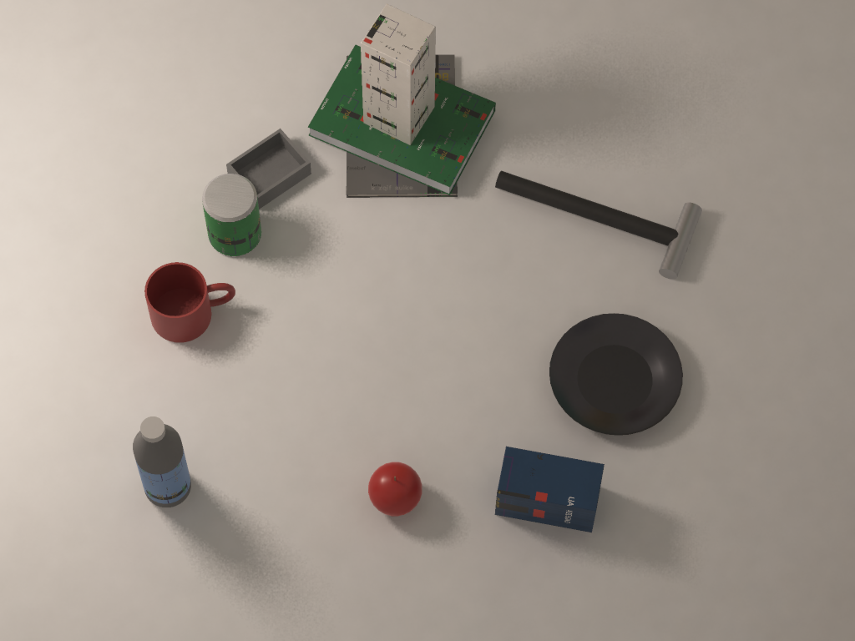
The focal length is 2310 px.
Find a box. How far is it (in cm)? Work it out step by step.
Location: (548, 489)
Edge pixels: (499, 480), (598, 498)
Size in the image = √((598 - 499)² + (498 - 480)²) = 101 px
Real size ≈ 12.8 cm
Depth = focal length × real size / size in the image = 2310 × 12.8 / 101 = 292.8 cm
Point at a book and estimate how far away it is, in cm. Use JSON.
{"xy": [430, 146], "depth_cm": 322.5}
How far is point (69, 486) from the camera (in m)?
3.041
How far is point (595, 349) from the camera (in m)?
3.126
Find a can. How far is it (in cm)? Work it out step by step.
Location: (232, 214)
Edge pixels: (205, 218), (258, 211)
Size in the image = √((258 - 205)² + (218 - 211)²) = 53 px
Real size ≈ 7.2 cm
Depth = focal length × real size / size in the image = 2310 × 7.2 / 53 = 313.8 cm
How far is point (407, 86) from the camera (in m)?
3.086
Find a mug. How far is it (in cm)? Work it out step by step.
Location: (182, 301)
Edge pixels: (165, 339), (199, 271)
Size in the image = √((199 - 165)² + (339 - 271)²) = 76 px
Real size ≈ 10.3 cm
Depth = focal length × real size / size in the image = 2310 × 10.3 / 76 = 313.1 cm
